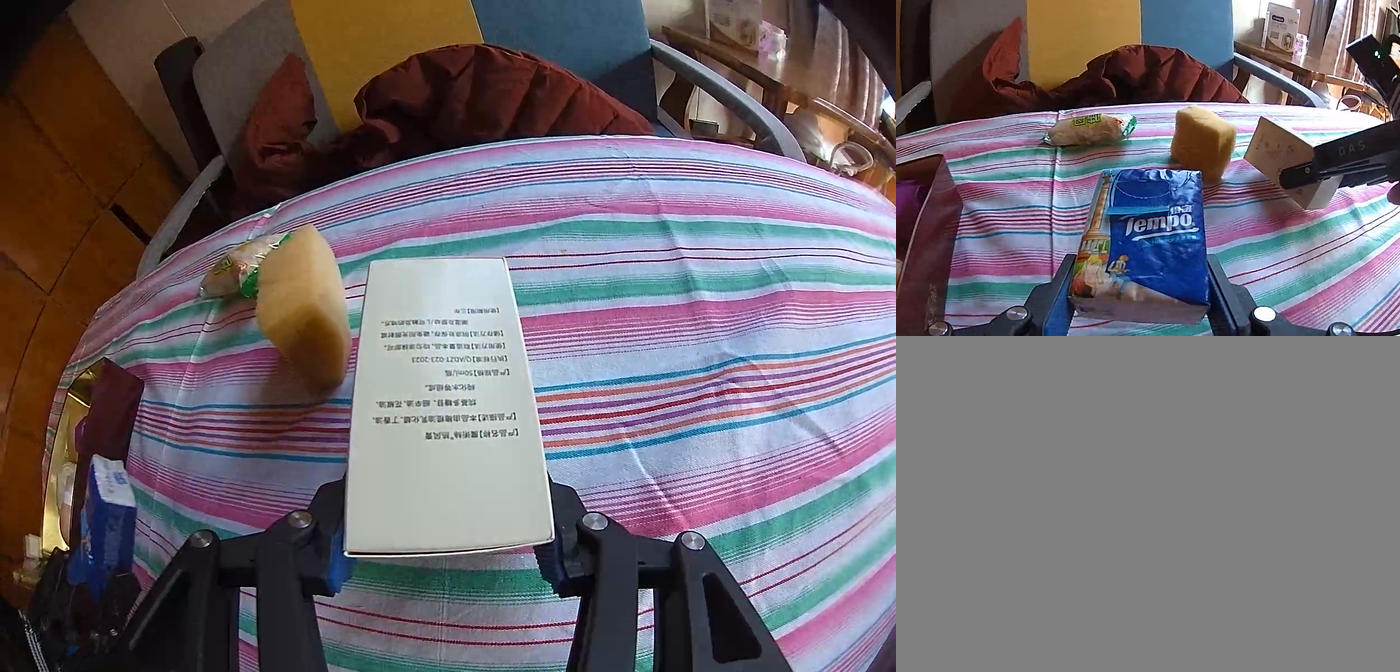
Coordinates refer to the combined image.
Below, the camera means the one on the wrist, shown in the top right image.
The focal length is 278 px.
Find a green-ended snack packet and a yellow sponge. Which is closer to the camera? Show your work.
Green-ended snack packet: at (1090, 131), depth ~ 30.4 cm
Yellow sponge: at (1202, 142), depth ~ 26.2 cm
Comparison: 26.2 < 30.4
Closer to the camera: yellow sponge
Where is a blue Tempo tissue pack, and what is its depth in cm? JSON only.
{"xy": [1146, 241], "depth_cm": 10.4}
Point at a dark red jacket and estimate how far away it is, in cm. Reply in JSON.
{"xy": [1146, 74], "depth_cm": 56.9}
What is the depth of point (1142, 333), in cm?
14.3
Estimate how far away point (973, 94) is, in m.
0.602
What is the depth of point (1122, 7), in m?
0.776
